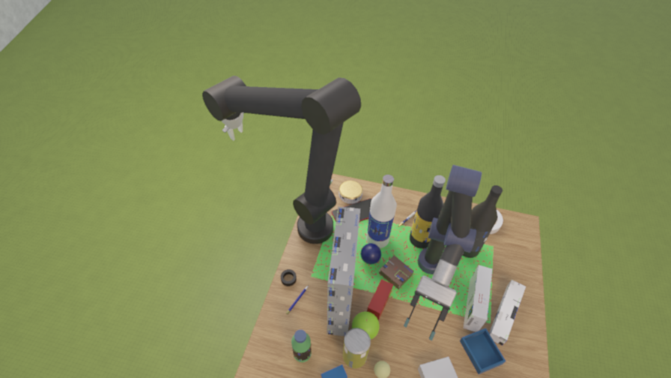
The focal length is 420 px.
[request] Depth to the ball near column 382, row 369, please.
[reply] Estimated at 3.6 ft.
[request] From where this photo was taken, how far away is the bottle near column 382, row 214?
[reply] I'd say 4.0 ft.
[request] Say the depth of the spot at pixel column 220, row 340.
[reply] The depth is 5.8 ft.
